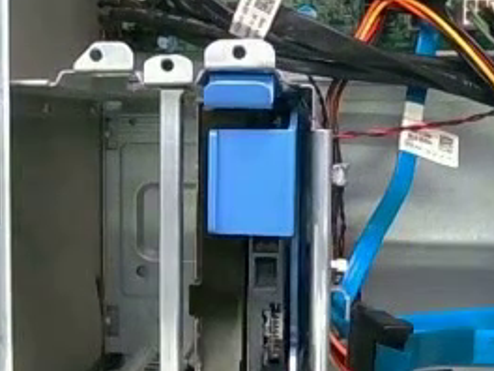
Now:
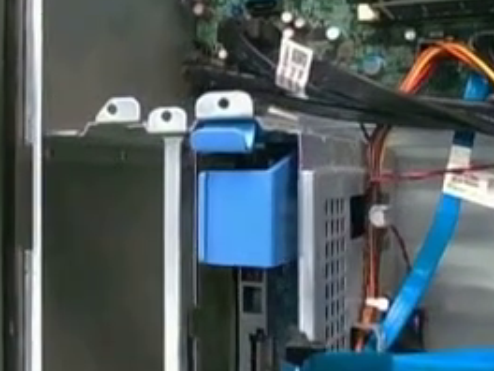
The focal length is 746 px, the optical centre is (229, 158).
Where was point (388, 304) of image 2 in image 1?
[345, 264]
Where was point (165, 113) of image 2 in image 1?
[165, 61]
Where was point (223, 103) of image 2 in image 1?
[238, 53]
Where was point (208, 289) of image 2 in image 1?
[214, 262]
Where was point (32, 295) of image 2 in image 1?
[0, 279]
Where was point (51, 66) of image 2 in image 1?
[13, 0]
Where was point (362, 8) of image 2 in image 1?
out of view
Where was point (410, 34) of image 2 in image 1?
out of view
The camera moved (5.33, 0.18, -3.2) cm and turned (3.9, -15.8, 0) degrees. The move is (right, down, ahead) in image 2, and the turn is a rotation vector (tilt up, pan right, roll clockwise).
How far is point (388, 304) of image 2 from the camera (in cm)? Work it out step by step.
Match in image 1: (345, 264)
Lens distortion: small
With the camera's turn undone = (345, 264) rotated by (-3.9, 15.8, 0) degrees = (574, 328)
Shift in x = 574 - 388 = 186 px
Pixels from centre = 574 - 229 = 345 px
Depth = (focal length × move right - pixels from centre × move ahead) / shift = (746 × 5.33 - 345 × (-3.2)) / 186 = (3976.18 - (-1104)) / 186 = 5080.18 / 186 = 27.3 cm
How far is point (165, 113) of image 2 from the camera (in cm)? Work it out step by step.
Match in image 1: (165, 61)
Lens distortion: small
With the camera's turn undone = (165, 61) rotated by (-3.9, 15.8, 0) degrees = (372, 112)
Shift in x = 372 - 165 = 207 px
Pixels from centre = 372 - 229 = 143 px
Depth = (focal length × move right - pixels from centre × move ahead) / shift = (746 × 5.33 - 143 × (-3.2)) / 207 = (3976.18 - (-457.6)) / 207 = 4433.78 / 207 = 21.4 cm
